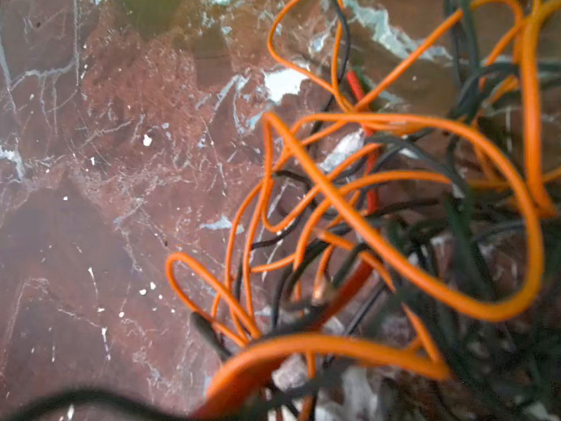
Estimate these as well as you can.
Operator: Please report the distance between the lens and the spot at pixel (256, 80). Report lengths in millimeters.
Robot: 149 mm.
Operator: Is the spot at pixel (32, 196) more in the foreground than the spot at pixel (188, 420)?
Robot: No.
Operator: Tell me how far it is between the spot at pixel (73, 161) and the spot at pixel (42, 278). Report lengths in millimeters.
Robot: 59 mm.
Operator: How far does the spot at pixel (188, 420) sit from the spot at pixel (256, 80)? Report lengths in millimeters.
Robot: 115 mm.
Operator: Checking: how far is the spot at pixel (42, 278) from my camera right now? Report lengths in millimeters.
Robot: 209 mm.
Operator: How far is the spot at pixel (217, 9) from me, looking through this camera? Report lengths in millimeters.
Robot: 172 mm.
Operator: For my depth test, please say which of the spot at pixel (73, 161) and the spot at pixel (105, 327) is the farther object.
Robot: The spot at pixel (73, 161).
